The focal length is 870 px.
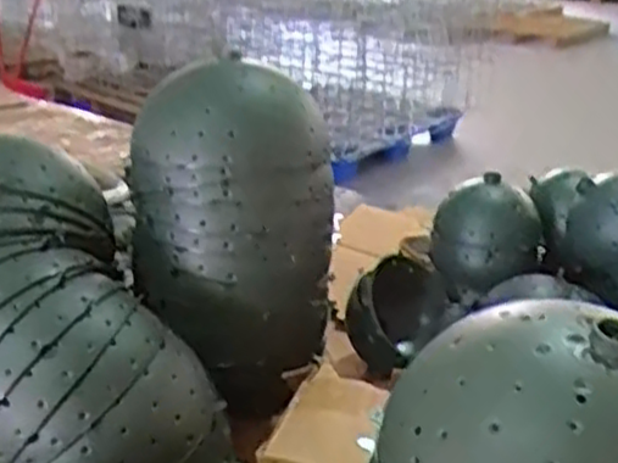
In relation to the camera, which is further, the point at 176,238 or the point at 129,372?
the point at 176,238

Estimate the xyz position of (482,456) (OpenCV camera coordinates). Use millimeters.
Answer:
(87, 113, 438)

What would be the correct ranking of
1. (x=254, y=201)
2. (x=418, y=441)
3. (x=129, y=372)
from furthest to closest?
(x=254, y=201), (x=129, y=372), (x=418, y=441)

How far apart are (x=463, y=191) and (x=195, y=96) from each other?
39.8 cm

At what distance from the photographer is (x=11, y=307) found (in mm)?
700

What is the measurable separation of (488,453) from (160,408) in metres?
0.35

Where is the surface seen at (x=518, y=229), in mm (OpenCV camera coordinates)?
(248, -2, 1038)

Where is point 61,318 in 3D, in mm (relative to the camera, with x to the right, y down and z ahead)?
(-203, 72, 704)

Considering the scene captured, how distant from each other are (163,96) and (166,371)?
0.899 ft

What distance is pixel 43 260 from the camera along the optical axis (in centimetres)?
73.3

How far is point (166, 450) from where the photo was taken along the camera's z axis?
720mm

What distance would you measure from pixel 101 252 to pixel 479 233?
454mm

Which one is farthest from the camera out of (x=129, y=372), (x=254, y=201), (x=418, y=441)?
(x=254, y=201)

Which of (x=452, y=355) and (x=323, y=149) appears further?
(x=323, y=149)

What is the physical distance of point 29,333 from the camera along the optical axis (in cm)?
69.3

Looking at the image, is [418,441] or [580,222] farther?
[580,222]

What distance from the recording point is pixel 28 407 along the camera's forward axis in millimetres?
684

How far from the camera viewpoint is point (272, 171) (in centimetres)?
79.2

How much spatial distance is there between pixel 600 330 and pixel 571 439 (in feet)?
0.22

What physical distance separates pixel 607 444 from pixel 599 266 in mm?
616

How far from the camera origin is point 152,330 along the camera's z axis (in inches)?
29.38

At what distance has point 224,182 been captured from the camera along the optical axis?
2.615 feet

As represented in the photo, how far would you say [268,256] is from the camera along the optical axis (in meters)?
0.81
